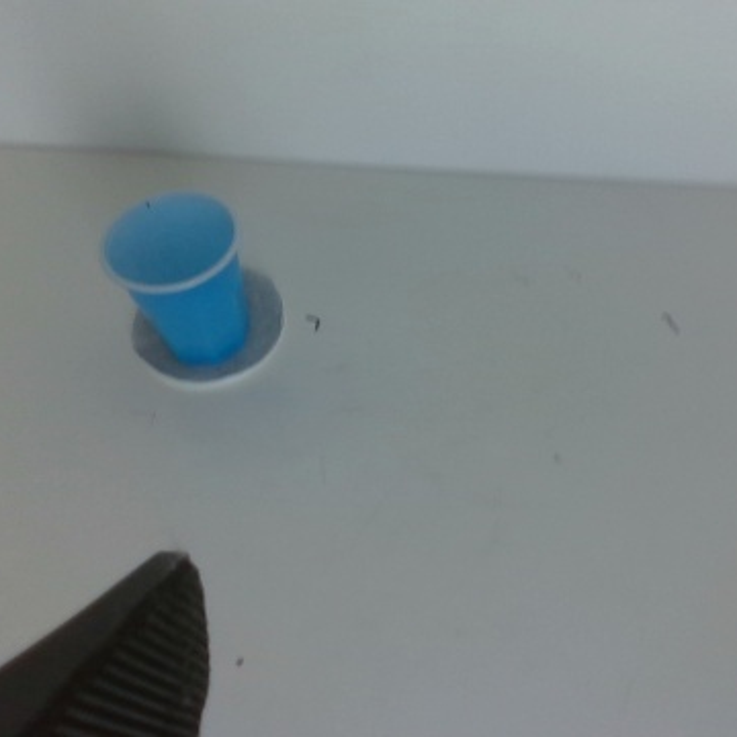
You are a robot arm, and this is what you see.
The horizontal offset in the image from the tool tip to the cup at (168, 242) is 14.7 cm to the left.
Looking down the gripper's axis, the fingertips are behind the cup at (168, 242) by 36.7 cm.
